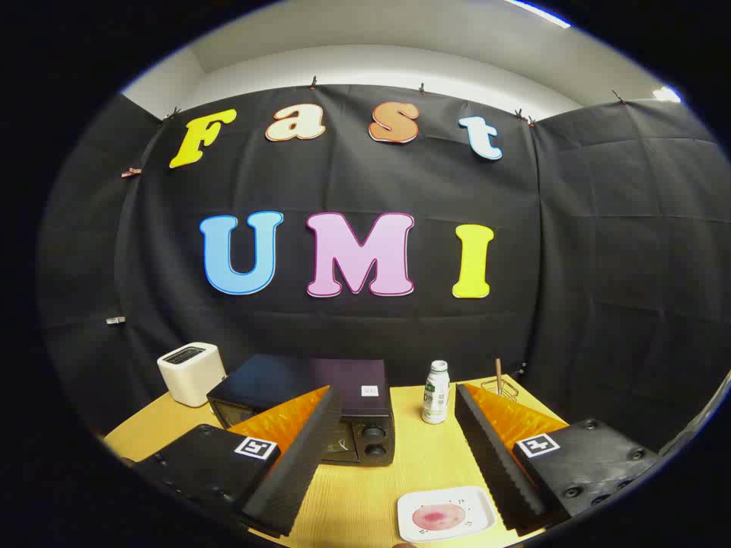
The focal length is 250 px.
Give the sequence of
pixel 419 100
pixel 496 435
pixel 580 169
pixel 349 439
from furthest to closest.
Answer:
pixel 419 100 → pixel 580 169 → pixel 349 439 → pixel 496 435

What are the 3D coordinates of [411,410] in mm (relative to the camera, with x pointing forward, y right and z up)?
(564, 110, -418)

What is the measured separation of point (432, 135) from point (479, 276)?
0.701 m

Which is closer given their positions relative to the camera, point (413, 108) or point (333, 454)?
point (333, 454)

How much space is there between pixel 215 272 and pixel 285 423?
852mm

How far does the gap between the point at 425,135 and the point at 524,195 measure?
0.527m

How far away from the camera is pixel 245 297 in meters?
0.788

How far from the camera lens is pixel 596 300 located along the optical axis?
63.6 cm

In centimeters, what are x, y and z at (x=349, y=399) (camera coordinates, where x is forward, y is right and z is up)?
(35.5, -3.2, -23.1)

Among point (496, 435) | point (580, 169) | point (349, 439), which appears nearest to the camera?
point (496, 435)

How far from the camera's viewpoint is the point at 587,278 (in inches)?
26.92

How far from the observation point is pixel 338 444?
0.316 m

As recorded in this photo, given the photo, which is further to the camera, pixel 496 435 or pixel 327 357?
pixel 327 357

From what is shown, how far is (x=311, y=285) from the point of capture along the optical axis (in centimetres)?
81.1

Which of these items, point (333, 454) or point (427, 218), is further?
point (427, 218)

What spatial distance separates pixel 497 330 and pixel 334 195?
2.804 feet

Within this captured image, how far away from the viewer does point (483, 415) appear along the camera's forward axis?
89 mm

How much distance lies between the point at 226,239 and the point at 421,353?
0.842 meters

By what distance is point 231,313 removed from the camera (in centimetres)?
78.2

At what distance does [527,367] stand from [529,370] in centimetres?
1.8

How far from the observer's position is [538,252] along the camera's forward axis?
0.898 meters

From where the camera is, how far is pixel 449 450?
1.234 ft

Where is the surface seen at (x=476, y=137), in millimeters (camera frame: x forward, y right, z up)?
(876, 464, 714)
